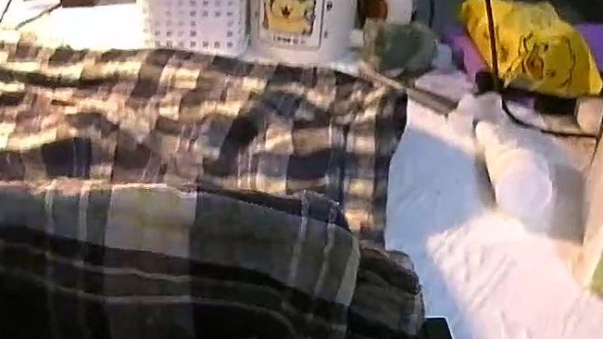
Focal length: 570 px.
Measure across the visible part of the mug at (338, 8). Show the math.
Real size ≈ 14.3 cm
Edge pixels: (251, 8), (411, 8)
Size in pixels = 411 - 251 = 160 px
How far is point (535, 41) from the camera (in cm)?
42.3
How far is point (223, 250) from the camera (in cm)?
10.3
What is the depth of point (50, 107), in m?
0.355
